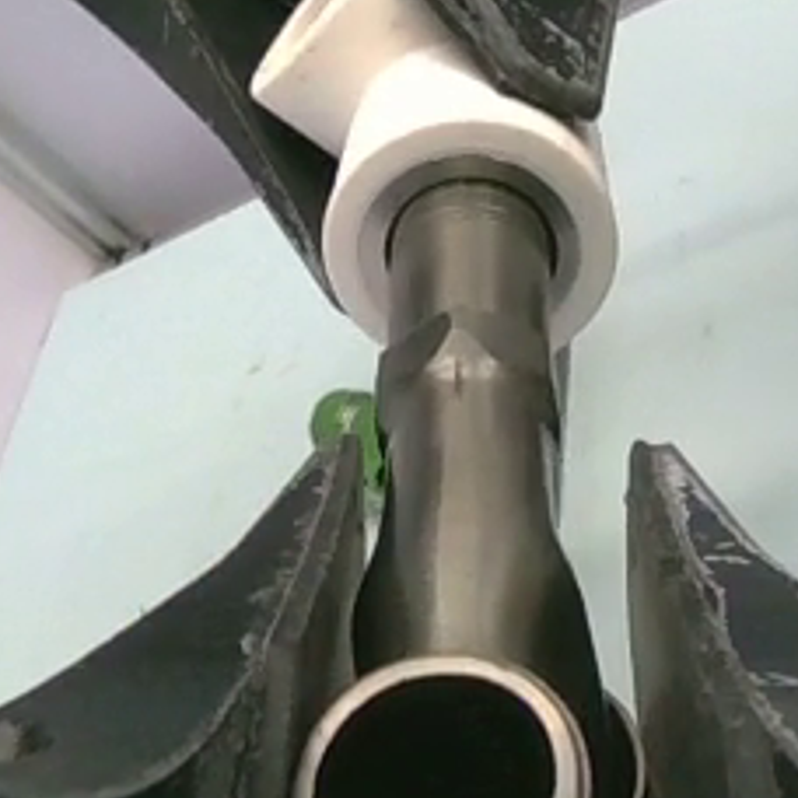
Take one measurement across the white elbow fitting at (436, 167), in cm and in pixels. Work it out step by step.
True size ≈ 3.4 cm
Edge pixels: (332, 286), (501, 95)
Apparent size = √((501 - 332)² + (286 - 95)²) = 255 px
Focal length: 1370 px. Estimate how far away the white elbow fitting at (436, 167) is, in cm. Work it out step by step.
Distance from the camera = focal length · true size / apparent size = 1370 · 3.4 / 255 = 18.3 cm
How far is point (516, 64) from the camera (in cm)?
17.1
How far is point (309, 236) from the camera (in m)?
0.199
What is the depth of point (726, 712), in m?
0.079
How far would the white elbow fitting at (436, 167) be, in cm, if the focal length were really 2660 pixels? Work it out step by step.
Distance from the camera = focal length · true size / apparent size = 2660 · 3.4 / 255 = 35.5 cm
